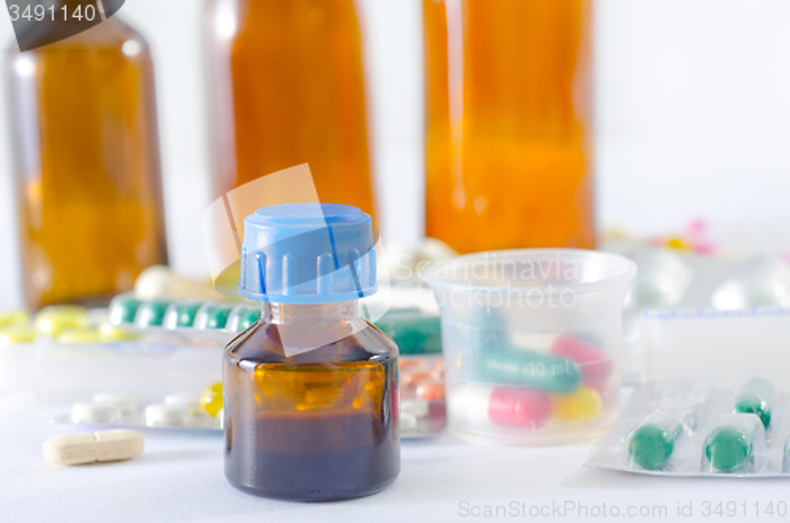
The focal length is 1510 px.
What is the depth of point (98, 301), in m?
0.43
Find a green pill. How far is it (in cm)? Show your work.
Position in the image: (531, 370)
Edges: (482, 364), (580, 378)
Span in pixels = √((580 − 482)² + (378 − 364)²) = 99 px
Real span ≈ 2.0 cm
Distance = focal length × real span / span in pixels = 1510 × 2.0 / 99 = 30.5 cm
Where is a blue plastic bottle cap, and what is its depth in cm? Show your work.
Position in the image: (308, 255)
Edges: (242, 256), (375, 252)
Span in pixels = √((375 − 242)² + (256 − 252)²) = 133 px
Real span ≈ 2.4 cm
Distance = focal length × real span / span in pixels = 1510 × 2.4 / 133 = 27.2 cm
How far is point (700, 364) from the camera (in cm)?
33.5
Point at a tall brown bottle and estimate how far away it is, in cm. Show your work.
Position in the image: (86, 165)
Edges: (63, 0), (86, 301)
Span in pixels = √((86 − 63)² + (301 − 0)²) = 302 px
Real span ≈ 8.4 cm
Distance = focal length × real span / span in pixels = 1510 × 8.4 / 302 = 42.0 cm
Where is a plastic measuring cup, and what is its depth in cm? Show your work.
Position in the image: (531, 343)
Edges: (522, 444), (541, 250)
Span in pixels = √((541 − 522)² + (444 − 250)²) = 195 px
Real span ≈ 4.0 cm
Distance = focal length × real span / span in pixels = 1510 × 4.0 / 195 = 31.0 cm
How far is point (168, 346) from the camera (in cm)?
35.2
